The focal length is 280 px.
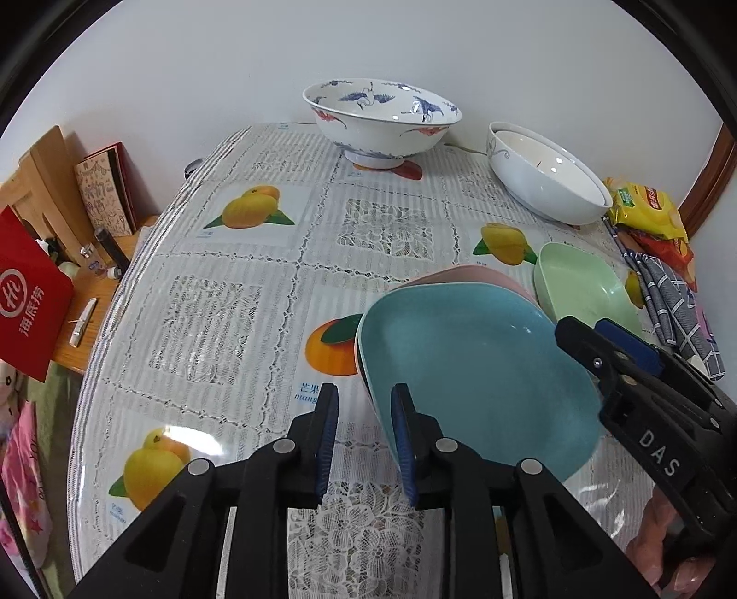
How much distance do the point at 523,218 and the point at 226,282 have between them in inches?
12.56

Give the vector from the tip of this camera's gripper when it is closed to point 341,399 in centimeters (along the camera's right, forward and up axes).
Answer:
(-1.3, 3.6, -1.3)

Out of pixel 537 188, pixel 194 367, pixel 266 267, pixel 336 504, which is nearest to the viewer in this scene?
pixel 336 504

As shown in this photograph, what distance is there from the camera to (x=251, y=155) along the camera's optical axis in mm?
291

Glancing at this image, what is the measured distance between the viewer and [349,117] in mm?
206

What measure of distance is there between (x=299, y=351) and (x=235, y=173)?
0.770 ft

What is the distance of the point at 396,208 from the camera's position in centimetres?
25.7

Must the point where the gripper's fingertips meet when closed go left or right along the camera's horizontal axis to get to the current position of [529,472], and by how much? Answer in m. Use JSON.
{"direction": "right", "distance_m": 0.047}

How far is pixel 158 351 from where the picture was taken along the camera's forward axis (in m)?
0.165

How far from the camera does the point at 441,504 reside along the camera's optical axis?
66 millimetres

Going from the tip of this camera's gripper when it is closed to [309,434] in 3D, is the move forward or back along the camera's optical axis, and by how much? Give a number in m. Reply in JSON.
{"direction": "back", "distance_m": 0.048}

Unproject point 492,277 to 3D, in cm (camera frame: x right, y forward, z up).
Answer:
(9.1, 18.5, 3.1)

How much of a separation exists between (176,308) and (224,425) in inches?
3.91

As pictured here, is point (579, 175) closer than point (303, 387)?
No

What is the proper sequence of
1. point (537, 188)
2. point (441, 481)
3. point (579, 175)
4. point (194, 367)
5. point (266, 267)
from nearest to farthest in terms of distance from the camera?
1. point (441, 481)
2. point (194, 367)
3. point (266, 267)
4. point (537, 188)
5. point (579, 175)

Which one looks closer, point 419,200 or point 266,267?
point 266,267

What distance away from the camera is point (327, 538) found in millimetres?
124

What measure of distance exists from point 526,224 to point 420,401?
9.78 inches

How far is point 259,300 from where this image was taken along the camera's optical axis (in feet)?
0.632

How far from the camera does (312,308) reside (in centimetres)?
19.4

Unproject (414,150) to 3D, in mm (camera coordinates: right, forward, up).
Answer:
(52, 250, 175)

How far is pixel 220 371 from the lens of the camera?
16.5 cm

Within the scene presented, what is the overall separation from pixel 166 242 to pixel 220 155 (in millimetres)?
166

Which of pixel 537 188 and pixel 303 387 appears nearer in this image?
pixel 303 387

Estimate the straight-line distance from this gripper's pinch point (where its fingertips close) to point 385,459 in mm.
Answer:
52

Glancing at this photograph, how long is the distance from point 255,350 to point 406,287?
10.4 cm

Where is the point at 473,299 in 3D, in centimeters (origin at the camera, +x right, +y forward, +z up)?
(7.3, 18.0, 1.4)
